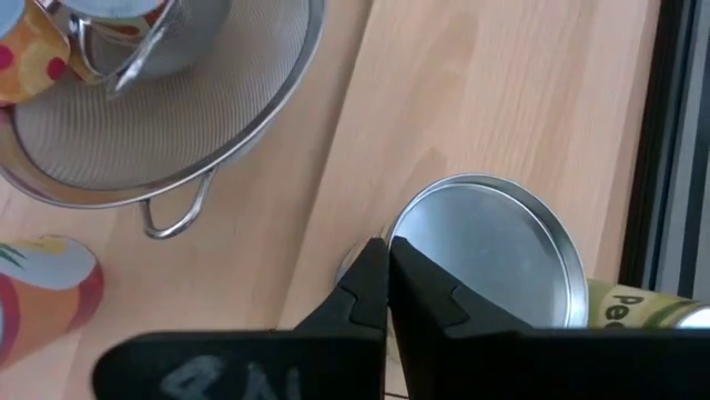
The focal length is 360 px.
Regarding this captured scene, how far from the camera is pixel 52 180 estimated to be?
0.518ft

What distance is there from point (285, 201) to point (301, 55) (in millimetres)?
111

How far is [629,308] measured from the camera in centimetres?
15.4

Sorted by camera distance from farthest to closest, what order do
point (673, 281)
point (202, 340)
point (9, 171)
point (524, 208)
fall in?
point (673, 281)
point (9, 171)
point (524, 208)
point (202, 340)

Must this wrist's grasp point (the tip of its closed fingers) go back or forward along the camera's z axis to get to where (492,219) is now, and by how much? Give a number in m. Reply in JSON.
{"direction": "forward", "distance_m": 0.021}

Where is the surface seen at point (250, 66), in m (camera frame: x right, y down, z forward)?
(-0.054, -0.068, 0.182)

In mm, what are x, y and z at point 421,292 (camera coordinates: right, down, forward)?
(13, 18, 73)

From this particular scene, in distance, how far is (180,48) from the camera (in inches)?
6.72

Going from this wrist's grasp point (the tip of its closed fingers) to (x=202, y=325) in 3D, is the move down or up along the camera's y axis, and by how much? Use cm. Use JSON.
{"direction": "down", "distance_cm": 6.0}

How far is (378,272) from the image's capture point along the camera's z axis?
0.081 meters

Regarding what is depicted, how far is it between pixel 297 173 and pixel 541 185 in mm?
163

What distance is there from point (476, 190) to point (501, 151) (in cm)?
11.5

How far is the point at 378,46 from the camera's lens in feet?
0.712

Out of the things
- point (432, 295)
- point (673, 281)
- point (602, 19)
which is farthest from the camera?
point (673, 281)

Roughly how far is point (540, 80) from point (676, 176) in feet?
0.527

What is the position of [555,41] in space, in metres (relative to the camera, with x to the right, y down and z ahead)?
(0.136, -0.109, 0.244)

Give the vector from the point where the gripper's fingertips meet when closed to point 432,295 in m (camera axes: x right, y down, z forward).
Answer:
(0.004, 0.000, -0.038)

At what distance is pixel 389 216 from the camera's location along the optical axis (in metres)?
0.213

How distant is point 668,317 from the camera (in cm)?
13.9

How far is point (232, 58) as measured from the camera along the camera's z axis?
0.190 m

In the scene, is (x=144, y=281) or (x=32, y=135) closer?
(x=32, y=135)

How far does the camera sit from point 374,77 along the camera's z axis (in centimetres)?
21.5

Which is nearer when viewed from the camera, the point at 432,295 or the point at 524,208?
the point at 432,295

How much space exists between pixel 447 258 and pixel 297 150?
0.498 feet

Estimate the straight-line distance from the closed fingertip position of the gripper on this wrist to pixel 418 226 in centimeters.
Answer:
2.2

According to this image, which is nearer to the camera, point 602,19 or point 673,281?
point 602,19

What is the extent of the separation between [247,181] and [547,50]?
220 mm
